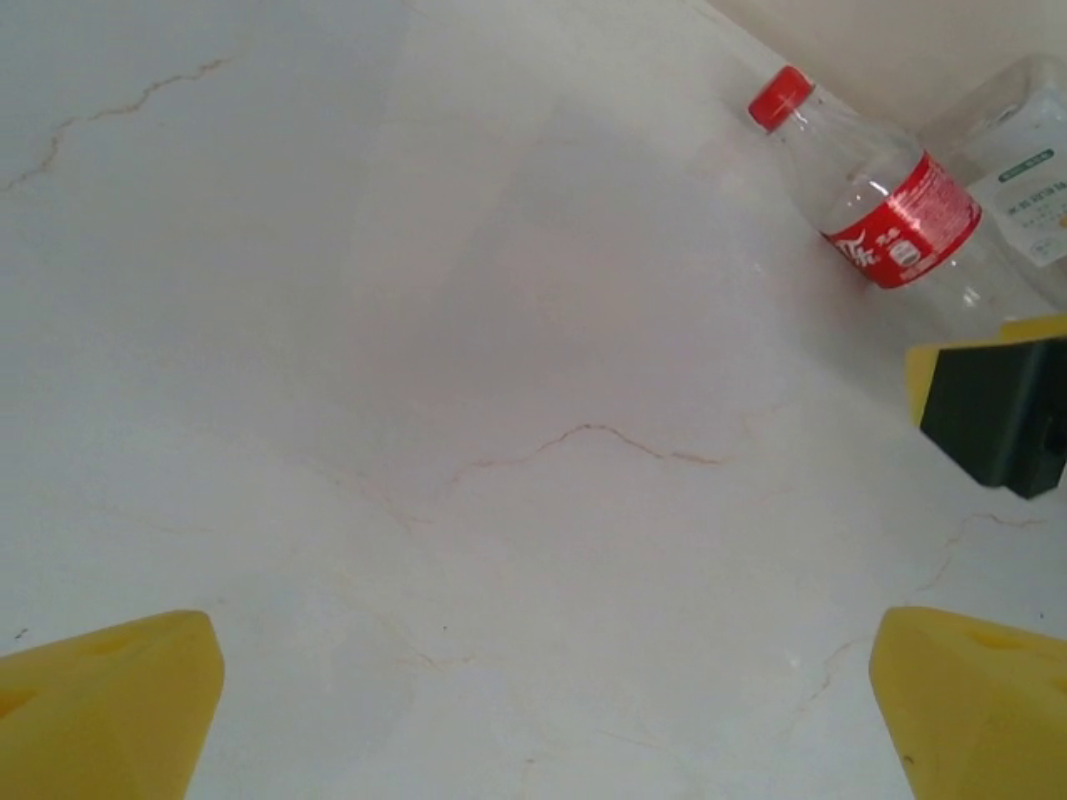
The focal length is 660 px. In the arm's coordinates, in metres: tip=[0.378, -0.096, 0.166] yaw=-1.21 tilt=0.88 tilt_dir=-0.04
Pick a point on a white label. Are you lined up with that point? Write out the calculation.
White label: at (1021, 192)
Spot straight below the gripper: (359, 639)
Error right in the image ≈ 0.363 m
Error up in the image ≈ 0.248 m
Image right, in the arm's axes = (cos(yaw), sin(yaw)) = (cos(-1.21), sin(-1.21)) = (0.353, -0.936)
Image up, in the arm's axes = (-sin(yaw), cos(yaw)) = (0.936, 0.353)
Move = error right × image right + error up × image up = 0.363 × (0.353, -0.936) + 0.248 × (0.936, 0.353) = (0.360, -0.252) m
New position = tip + move = (0.378, -0.096) + (0.360, -0.252) = (0.738, -0.348) m
Distance to move = √(0.360² + (-0.252)²) = 0.439 m
Lined up (within 0.02 m)? 0.439 ≥ 0.02, so no
